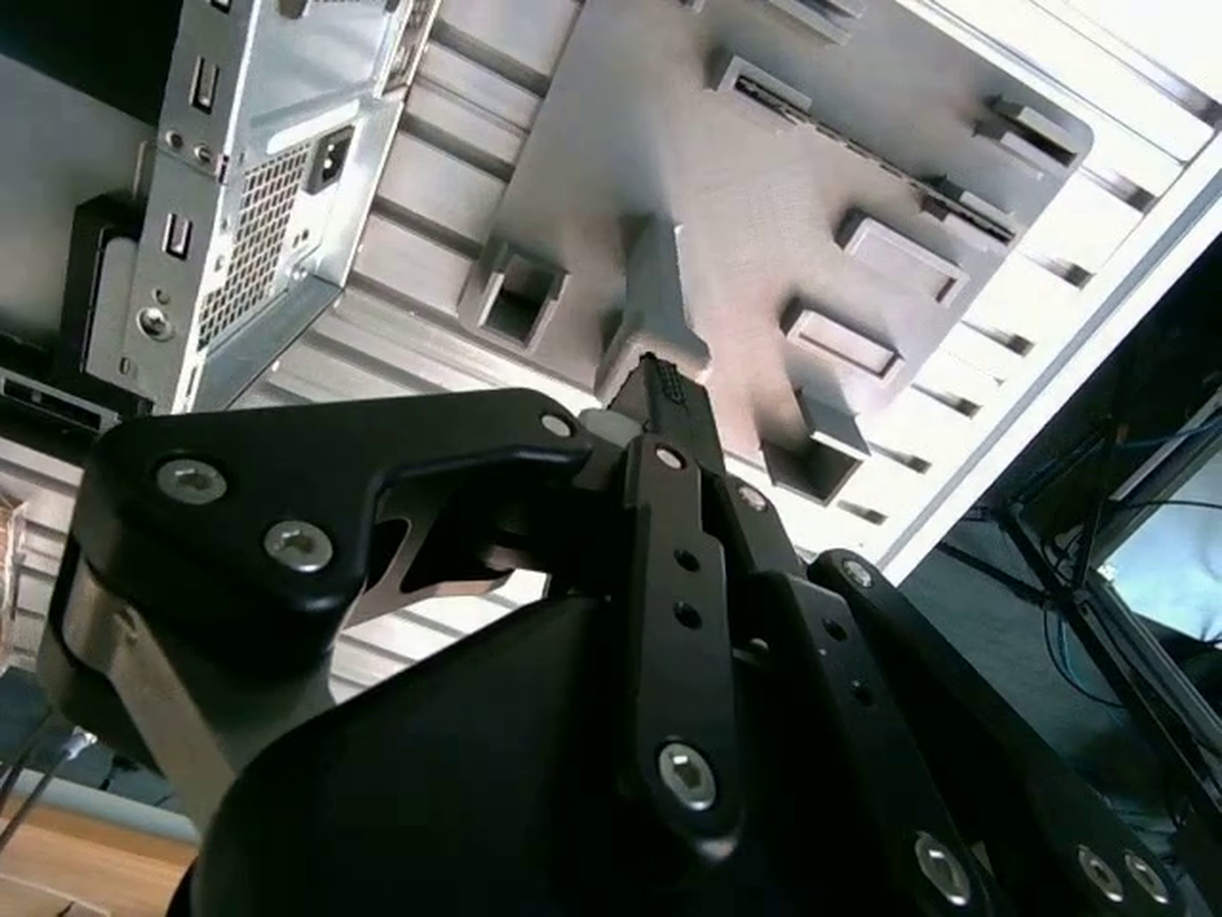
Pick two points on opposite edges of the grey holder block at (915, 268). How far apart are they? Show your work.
True size ≈ 6.2 cm
Edge pixels: (840, 227), (957, 292)
Size in the image = sqrt((957 - 840)^2 + (292 - 227)^2) = 134 px
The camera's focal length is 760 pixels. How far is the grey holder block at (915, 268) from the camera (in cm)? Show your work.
Depth = focal length * true size / size in the image = 760 * 6.2 / 134 = 35.2 cm
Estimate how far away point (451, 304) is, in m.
0.372
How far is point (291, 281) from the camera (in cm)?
32.4
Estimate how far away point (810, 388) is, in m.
0.382
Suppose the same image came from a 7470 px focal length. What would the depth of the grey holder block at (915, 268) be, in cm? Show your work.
Depth = focal length * true size / size in the image = 7470 * 6.2 / 134 = 345.6 cm
